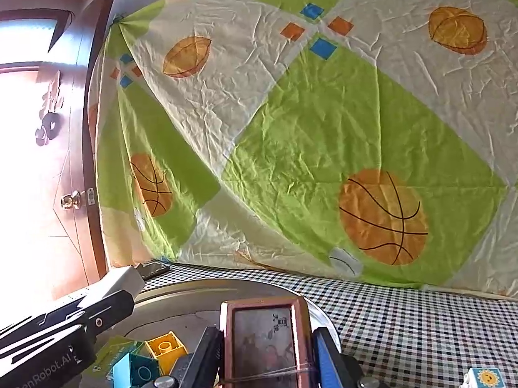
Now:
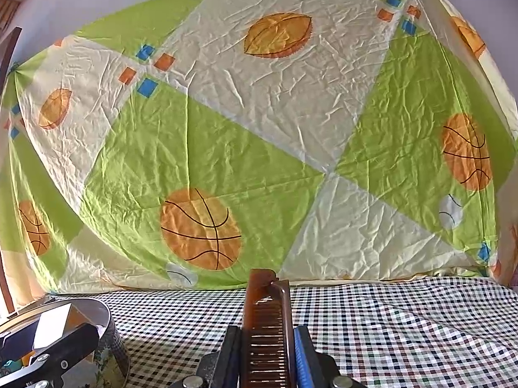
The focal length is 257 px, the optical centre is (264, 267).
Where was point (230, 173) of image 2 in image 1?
[426, 164]
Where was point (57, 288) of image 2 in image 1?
[174, 256]
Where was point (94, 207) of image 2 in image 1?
[247, 170]
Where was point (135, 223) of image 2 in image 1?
[305, 197]
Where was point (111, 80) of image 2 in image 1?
[270, 33]
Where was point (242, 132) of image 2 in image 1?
[439, 123]
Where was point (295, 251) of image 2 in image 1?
[472, 258]
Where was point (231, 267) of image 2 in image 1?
[409, 264]
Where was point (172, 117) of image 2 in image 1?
[360, 87]
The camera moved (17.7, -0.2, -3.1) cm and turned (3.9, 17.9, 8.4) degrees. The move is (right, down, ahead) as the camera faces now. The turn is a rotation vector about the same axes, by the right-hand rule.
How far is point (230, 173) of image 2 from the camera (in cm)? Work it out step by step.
Same point in image 1: (426, 164)
Lens distortion: too large to triangulate
Estimated depth ≈ 42.1 cm
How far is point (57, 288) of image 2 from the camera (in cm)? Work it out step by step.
Same point in image 1: (174, 256)
Lens distortion: too large to triangulate
Estimated depth ≈ 52.3 cm
